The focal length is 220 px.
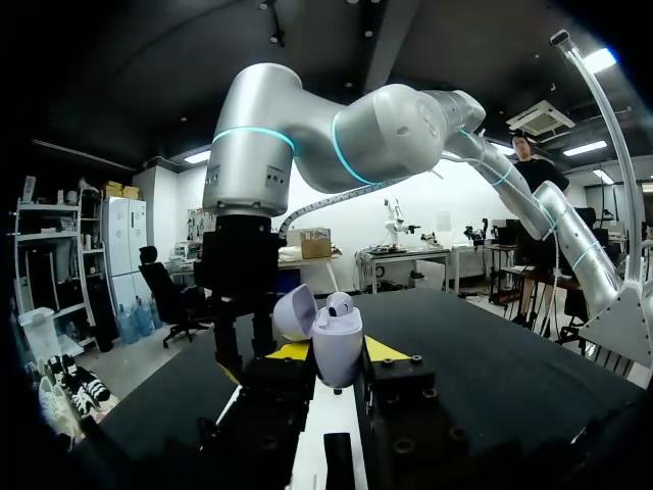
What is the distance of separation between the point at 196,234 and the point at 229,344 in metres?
3.701

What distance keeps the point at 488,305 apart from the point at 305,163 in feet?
9.689

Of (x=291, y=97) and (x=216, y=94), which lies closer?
(x=291, y=97)

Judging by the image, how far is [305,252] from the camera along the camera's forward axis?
8.098 ft

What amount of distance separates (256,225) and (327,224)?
2945mm

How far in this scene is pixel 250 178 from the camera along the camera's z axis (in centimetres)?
17.1

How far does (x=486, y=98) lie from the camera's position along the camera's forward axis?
7.372ft

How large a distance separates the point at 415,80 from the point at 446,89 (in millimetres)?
544

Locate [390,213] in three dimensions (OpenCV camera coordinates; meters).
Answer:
(0.657, -0.586, 2.822)

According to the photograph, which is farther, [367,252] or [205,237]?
[367,252]

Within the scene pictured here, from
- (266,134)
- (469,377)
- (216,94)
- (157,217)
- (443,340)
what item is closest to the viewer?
(266,134)

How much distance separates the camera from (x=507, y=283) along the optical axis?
105.86 inches

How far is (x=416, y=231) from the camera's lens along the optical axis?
3103 mm

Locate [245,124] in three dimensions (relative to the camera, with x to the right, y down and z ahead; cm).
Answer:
(-9.1, -12.6, 16.0)

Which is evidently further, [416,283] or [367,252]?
[416,283]

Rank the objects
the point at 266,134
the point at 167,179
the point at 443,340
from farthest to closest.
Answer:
the point at 167,179
the point at 443,340
the point at 266,134

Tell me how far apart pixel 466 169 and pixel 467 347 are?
3843 mm

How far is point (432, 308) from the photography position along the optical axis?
0.511 m

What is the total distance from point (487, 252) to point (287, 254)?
10.450ft

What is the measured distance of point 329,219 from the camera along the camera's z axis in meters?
3.103

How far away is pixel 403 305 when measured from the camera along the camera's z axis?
567 mm

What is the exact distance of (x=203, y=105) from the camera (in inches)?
84.65

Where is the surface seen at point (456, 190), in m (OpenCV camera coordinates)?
(1.924, -1.119, 3.118)
